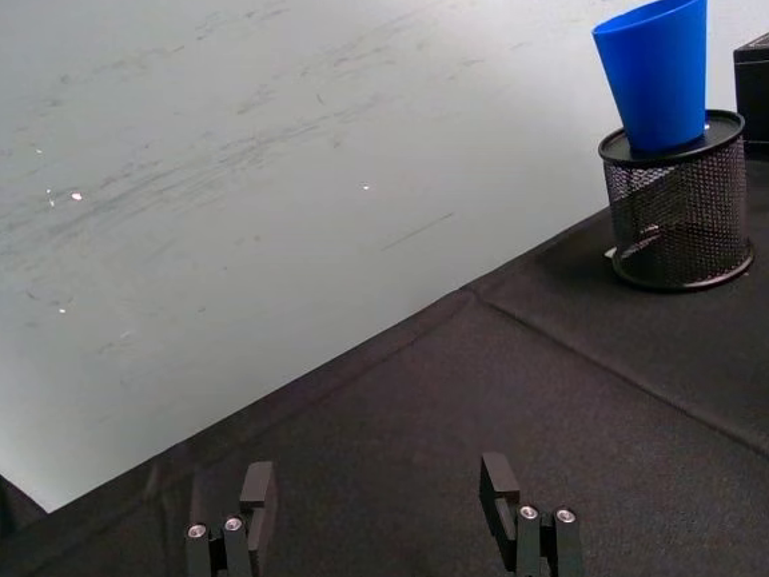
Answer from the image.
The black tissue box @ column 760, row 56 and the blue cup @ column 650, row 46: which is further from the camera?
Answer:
The black tissue box.
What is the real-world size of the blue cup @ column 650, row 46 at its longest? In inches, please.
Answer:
3.7 in.
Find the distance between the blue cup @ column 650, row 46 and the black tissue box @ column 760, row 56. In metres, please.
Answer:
0.237 m.
